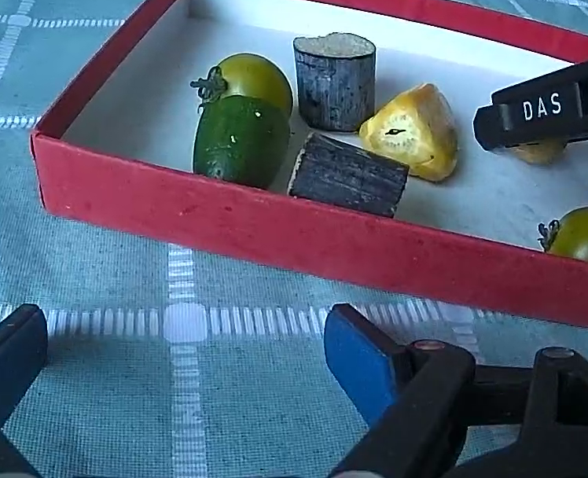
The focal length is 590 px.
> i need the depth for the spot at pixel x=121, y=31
approximately 0.232 m
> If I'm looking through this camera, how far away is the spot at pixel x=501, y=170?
approximately 0.252 m
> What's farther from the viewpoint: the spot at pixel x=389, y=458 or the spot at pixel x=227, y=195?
the spot at pixel x=227, y=195
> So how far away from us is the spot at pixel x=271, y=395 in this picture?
approximately 0.161 m
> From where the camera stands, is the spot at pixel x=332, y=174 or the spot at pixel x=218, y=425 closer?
the spot at pixel x=218, y=425
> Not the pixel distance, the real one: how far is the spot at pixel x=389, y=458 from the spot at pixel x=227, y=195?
approximately 0.111 m
